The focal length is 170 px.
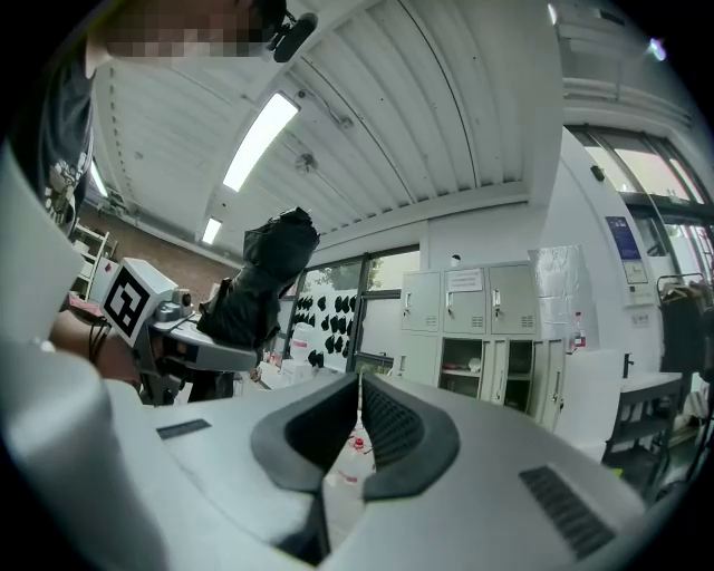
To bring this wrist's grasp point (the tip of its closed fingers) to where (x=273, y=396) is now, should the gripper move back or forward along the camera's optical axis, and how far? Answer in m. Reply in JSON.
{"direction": "back", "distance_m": 0.040}

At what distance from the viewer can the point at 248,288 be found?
17.3 cm

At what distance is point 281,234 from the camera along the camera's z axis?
0.184m

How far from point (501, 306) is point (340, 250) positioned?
2.369 m

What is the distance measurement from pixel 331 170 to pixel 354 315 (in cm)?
186.3

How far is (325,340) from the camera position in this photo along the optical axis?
2.690 meters

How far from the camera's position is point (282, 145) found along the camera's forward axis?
1.331 meters

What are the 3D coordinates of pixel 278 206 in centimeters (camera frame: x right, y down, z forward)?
(-121.8, -123.0, 226.1)

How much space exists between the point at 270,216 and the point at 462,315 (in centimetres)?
296.3

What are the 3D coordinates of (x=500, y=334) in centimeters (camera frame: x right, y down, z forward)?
(80.8, 26.2, 78.3)

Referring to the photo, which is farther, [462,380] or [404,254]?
[404,254]

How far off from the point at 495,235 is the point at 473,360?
120.1cm

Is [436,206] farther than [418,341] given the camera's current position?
Yes

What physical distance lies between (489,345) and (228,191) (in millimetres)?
3403

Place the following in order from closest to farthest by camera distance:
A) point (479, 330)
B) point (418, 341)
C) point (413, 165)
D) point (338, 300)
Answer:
point (479, 330) < point (418, 341) < point (413, 165) < point (338, 300)

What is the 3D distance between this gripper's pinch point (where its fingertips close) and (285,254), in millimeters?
149

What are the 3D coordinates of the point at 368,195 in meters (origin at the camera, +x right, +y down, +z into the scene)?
(0.119, -1.146, 1.931)

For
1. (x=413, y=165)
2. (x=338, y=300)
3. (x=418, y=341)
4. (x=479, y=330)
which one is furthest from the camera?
(x=338, y=300)

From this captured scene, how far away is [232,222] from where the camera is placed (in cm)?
270.4

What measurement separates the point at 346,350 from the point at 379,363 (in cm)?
58.7

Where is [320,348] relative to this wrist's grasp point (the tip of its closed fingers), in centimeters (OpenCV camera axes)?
(-63.4, 95.7, 258.8)

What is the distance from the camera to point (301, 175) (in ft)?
5.624

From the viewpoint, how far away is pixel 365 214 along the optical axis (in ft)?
7.454

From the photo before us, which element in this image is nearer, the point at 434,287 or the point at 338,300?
the point at 434,287

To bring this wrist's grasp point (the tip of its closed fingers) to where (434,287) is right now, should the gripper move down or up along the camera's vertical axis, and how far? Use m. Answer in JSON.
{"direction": "up", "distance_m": 0.060}

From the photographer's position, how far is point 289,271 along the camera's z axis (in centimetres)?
20.0

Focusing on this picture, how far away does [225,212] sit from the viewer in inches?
95.07
